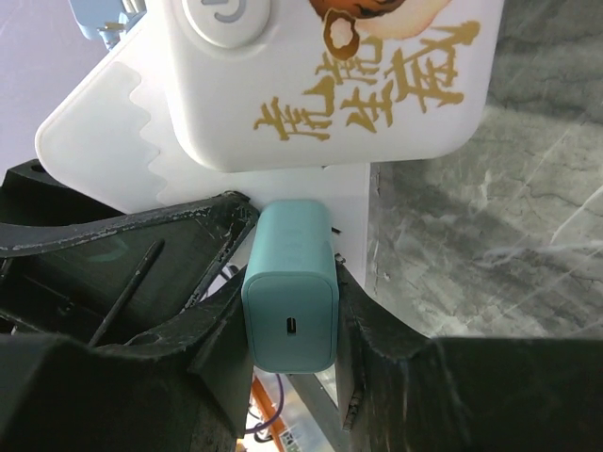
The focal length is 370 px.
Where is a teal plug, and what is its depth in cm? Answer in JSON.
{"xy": [289, 286], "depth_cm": 10.4}
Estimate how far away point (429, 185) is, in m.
0.141
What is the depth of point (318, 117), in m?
0.082
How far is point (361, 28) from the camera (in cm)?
7.2
